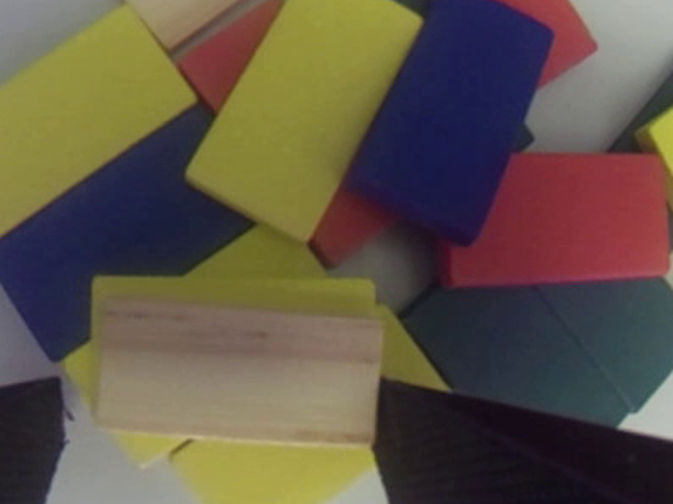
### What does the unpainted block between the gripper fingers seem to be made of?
Pale natural wood

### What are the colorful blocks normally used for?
Stacking and building play

### The spot at (5,295) is how far from the camera? (in metres) Format: JSON
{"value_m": 0.114}

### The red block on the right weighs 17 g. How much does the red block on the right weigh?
17 g

### How far does the camera sit from the beige brick located at (235,368)? (in metres) Format: JSON
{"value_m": 0.118}

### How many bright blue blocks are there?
There are two bright blue blocks.

